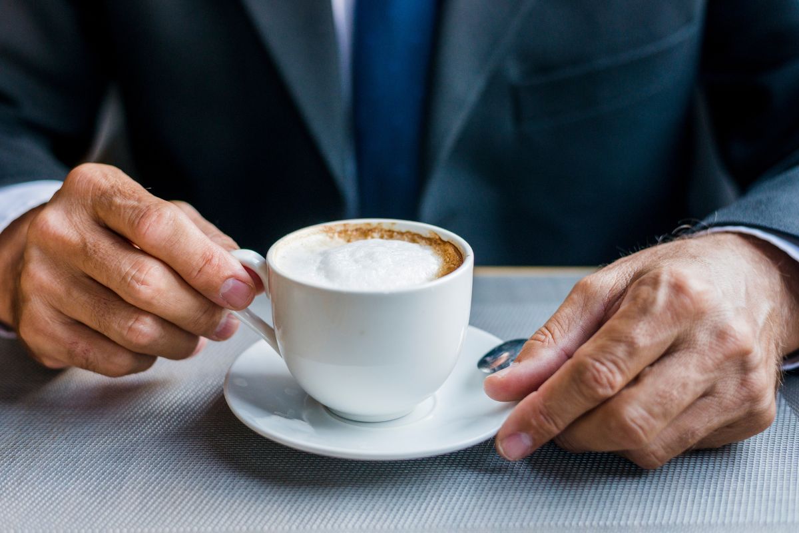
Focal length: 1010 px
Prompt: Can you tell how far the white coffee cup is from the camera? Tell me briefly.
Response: About 41.5cm from the camera.

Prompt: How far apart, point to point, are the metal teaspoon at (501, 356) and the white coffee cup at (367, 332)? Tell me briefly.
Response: 9.8cm or so.

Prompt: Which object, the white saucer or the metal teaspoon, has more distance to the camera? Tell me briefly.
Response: Farther: the metal teaspoon

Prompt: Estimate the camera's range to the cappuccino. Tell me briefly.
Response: 44.2cm from the camera.

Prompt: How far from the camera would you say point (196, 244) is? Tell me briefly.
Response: Maybe 45.1cm.

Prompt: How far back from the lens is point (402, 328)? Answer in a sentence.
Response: I'd estimate 41.7cm.

